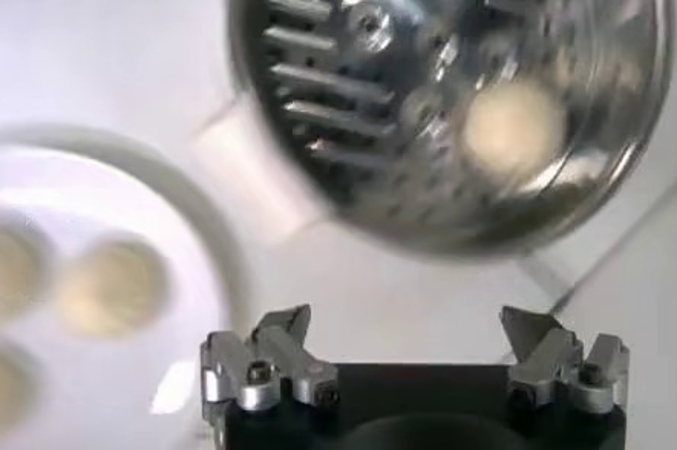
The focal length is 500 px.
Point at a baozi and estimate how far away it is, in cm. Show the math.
Pixel: (509, 130)
Opposite edges: (476, 166), (548, 93)
Apparent size = sqrt((548 - 476)^2 + (166 - 93)^2) = 103 px
Real size: about 7.1 cm
Distance = focal length * real size / apparent size = 500 * 7.1 / 103 = 34.5 cm
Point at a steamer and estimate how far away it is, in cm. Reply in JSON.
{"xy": [348, 52], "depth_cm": 34.8}
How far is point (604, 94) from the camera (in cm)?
35.5
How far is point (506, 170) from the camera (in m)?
0.354
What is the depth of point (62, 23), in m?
0.426
